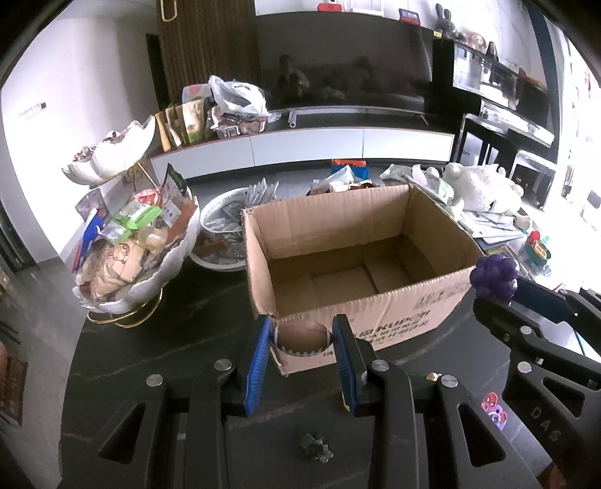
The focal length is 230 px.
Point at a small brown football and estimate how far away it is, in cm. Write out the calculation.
Location: (302, 336)
Endpoints: (301, 319), (301, 357)
Span in pixels = 357 − 319 = 38 px
Physical span ≈ 1.9 cm
Depth = focal length × physical span / span in pixels = 230 × 1.9 / 38 = 11.5 cm
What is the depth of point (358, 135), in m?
1.159
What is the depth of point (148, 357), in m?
0.284
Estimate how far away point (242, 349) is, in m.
0.091
